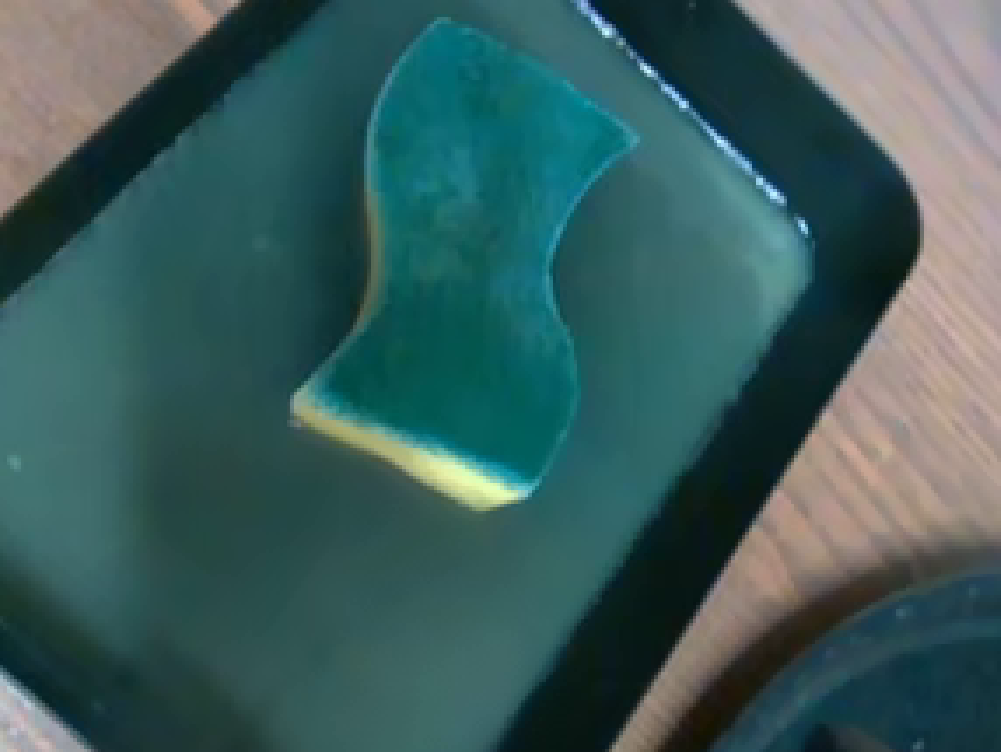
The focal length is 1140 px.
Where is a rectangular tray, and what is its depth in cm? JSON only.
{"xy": [57, 459], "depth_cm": 27.8}
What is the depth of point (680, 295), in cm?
34.7
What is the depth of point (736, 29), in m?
0.331
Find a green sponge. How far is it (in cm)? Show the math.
Location: (439, 389)
Opposite edges: (413, 478), (532, 61)
Span in the image = sqrt((532 - 413)**2 + (478 - 61)**2) = 434 px
Actual span ~ 11.8 cm
Depth = focal length * actual span / span in the image = 1140 * 11.8 / 434 = 31.0 cm
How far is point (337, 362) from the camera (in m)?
0.281
